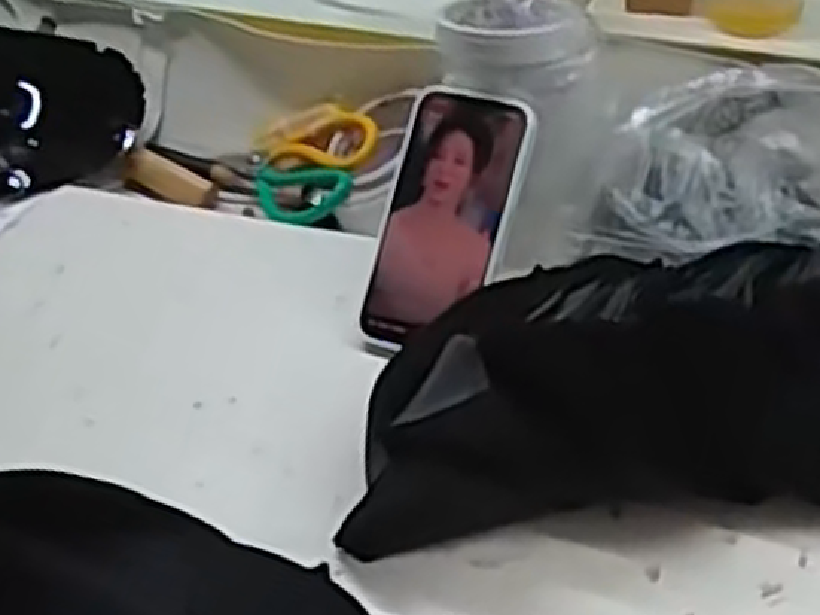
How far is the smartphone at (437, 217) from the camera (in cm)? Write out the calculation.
Edge pixels: (463, 91), (396, 349)
Real size parallel to the image plane ≈ 16.5 cm
Size in pixels = √((463 - 396)² + (349 - 91)²) = 267 px
Focal length ≈ 1190 px
Distance from the camera = focal length × real size / size in pixels = 1190 × 16.5 / 267 = 73.5 cm
